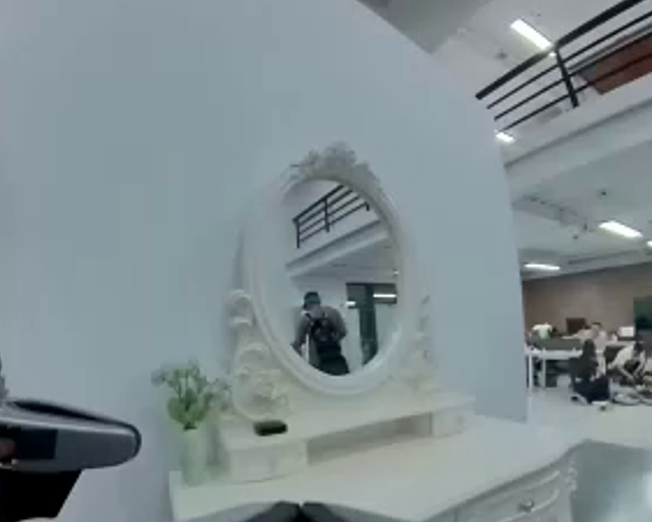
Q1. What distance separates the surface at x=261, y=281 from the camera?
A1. About 33.7 inches

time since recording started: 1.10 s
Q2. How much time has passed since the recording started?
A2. 1.10 seconds have passed since the recording started.

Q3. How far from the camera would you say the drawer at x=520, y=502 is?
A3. About 24.0 inches

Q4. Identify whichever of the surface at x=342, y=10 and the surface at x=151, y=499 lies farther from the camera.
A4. The surface at x=342, y=10

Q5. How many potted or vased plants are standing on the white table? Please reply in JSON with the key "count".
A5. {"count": 1}

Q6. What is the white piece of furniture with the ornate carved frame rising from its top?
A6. A vanity table

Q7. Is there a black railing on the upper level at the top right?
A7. Yes, there is.

